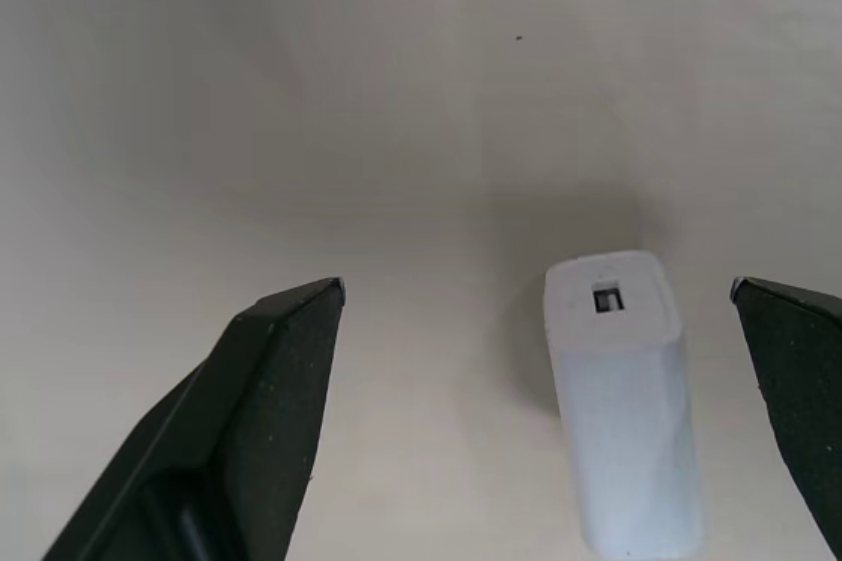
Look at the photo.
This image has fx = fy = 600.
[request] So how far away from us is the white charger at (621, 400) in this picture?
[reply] 98 mm
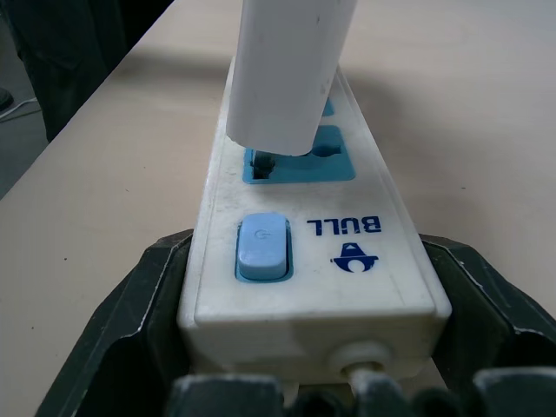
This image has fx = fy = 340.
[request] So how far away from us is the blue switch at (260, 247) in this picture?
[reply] 73 mm
